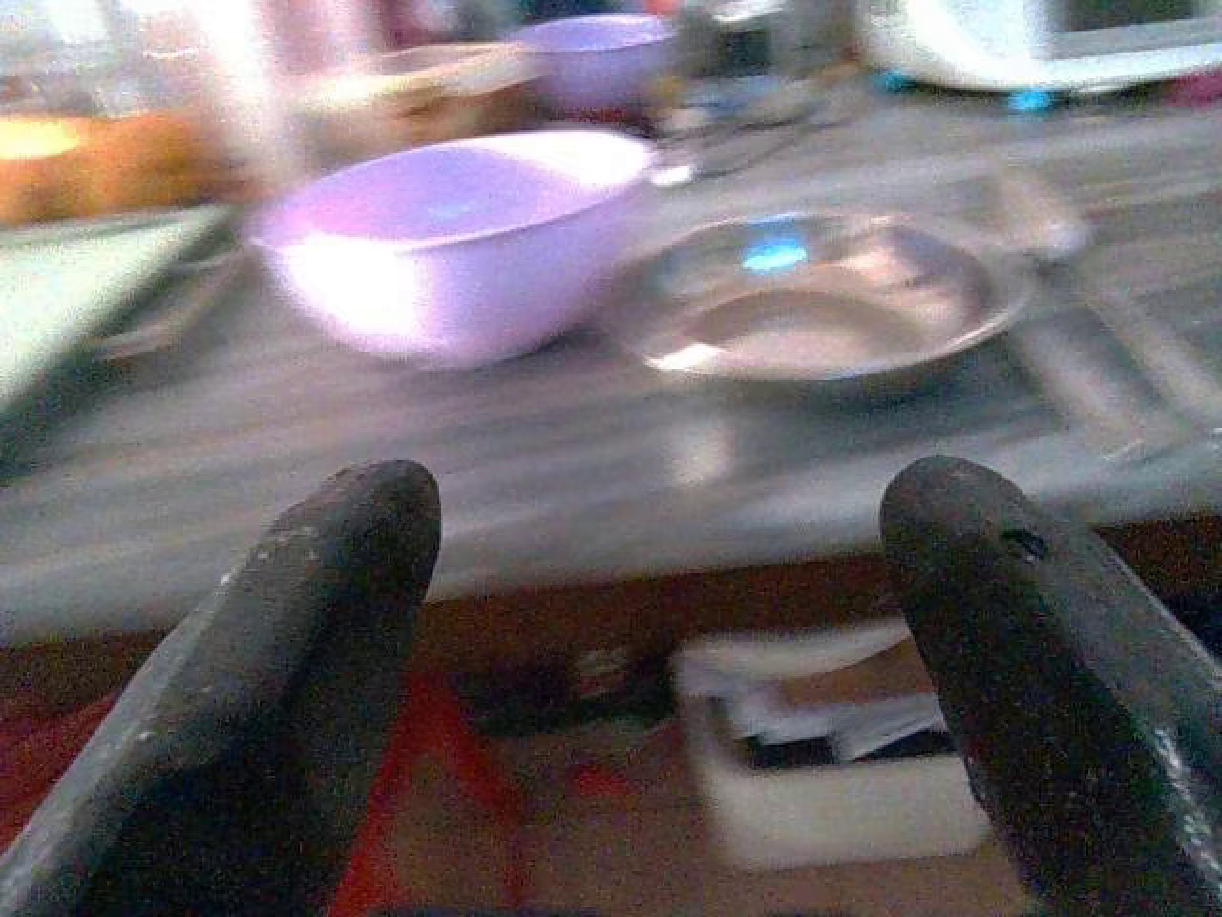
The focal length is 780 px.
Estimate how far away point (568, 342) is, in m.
0.293
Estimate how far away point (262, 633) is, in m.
0.062
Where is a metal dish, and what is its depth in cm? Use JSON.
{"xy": [837, 304], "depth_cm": 29.8}
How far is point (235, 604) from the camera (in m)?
0.065
